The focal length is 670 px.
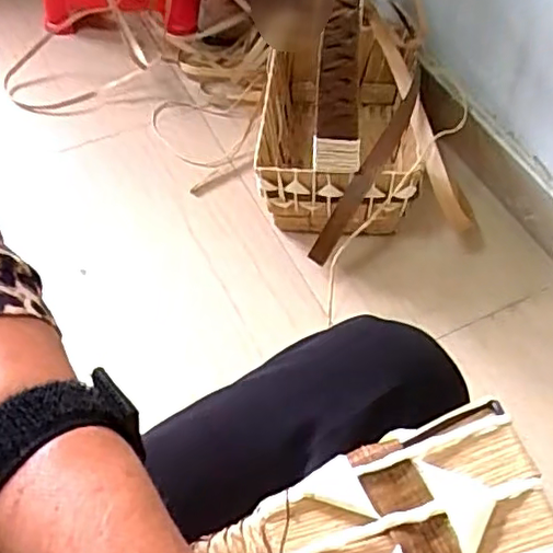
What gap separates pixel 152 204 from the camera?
1111 millimetres

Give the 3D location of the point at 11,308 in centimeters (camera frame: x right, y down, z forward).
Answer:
(-8.9, 1.1, 22.6)

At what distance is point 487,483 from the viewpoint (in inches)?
9.48

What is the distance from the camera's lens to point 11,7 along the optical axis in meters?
1.449

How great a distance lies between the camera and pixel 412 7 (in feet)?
3.348

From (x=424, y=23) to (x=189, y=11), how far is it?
0.447 metres

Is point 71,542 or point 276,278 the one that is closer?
point 71,542

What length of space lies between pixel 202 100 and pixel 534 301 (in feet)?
2.231

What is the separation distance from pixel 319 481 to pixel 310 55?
35.52 inches

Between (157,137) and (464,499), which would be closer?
(464,499)

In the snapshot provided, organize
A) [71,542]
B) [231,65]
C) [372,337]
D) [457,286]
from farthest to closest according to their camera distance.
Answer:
[231,65], [457,286], [372,337], [71,542]

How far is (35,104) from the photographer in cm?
123.0

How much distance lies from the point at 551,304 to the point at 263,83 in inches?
24.96

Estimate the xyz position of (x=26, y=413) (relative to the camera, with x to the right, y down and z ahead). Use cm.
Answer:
(-6.8, 3.8, 18.5)

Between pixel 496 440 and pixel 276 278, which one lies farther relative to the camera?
pixel 276 278

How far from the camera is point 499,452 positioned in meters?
0.248

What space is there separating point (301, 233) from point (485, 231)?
284 millimetres

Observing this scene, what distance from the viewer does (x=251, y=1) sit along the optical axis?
4.061 feet

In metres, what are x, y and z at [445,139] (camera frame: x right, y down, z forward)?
(0.258, -0.209, 1.013)

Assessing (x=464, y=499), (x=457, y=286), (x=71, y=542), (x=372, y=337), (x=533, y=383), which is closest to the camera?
(x=71, y=542)

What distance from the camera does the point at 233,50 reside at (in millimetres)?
1259

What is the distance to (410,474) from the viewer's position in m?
0.245
